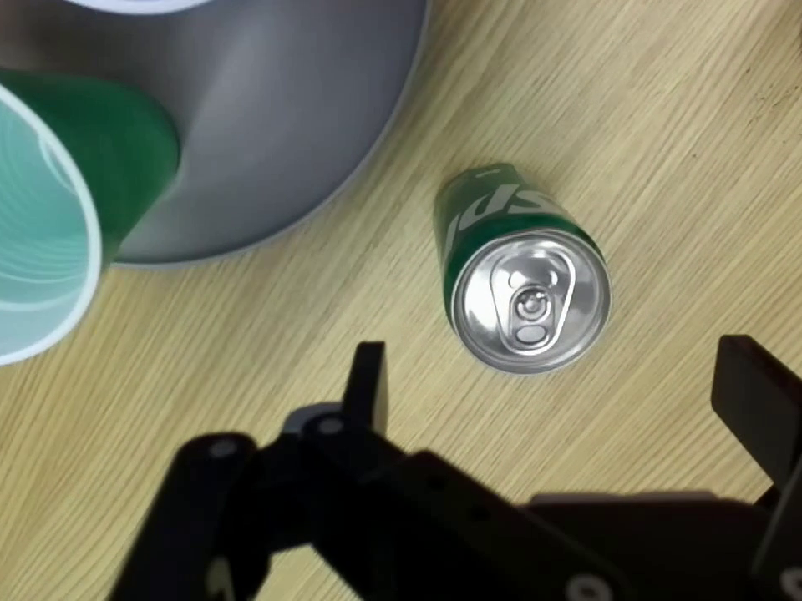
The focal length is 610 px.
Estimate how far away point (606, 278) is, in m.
0.203
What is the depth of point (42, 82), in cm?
18.3
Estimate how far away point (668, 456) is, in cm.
36.2
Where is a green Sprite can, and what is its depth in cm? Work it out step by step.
Pixel: (525, 276)
Edge pixels: (444, 277), (602, 258)
Apparent size = sqrt((602 - 444)^2 + (277 - 258)^2) = 159 px
Physical size: about 5.2 cm
Distance = focal length * physical size / apparent size = 610 * 5.2 / 159 = 19.9 cm
